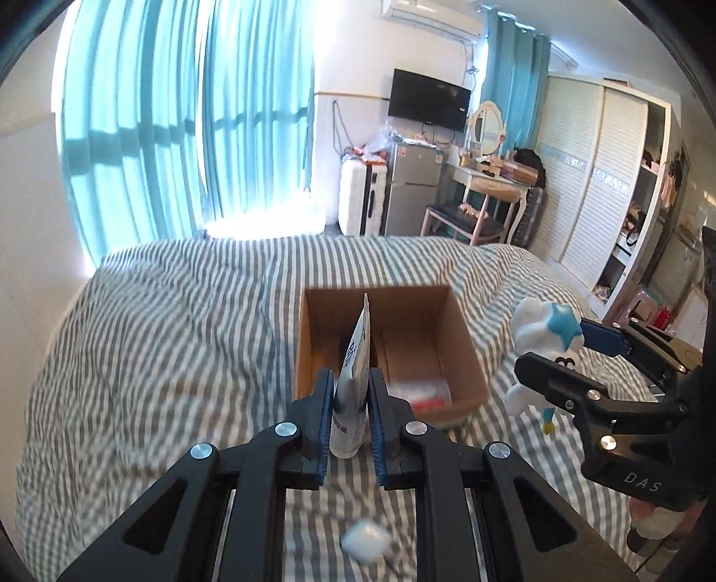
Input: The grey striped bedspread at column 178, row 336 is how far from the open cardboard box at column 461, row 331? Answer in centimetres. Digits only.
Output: 41.2
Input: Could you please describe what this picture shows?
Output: A black gripper holds a thin, pale packet-like item in front of an open box on a striped bed, while another gripper at the right holds a white and blue soft toy, in a bright bedroom.
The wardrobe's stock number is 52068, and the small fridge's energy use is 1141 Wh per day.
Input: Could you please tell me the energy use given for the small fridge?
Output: The small fridge's energy use is given as 1141 Wh per day.
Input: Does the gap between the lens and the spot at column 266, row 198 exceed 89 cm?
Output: yep
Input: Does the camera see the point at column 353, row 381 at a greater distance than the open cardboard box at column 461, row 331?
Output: nope
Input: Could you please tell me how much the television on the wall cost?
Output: Sorry, the photo can't show that.
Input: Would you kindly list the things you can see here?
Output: There are grippers, a plush toy, a box, a striped bedspread, curtains, a television, a small fridge, a suitcase, a dressing table with a mirror, a chair, a wardrobe and an air conditioner.
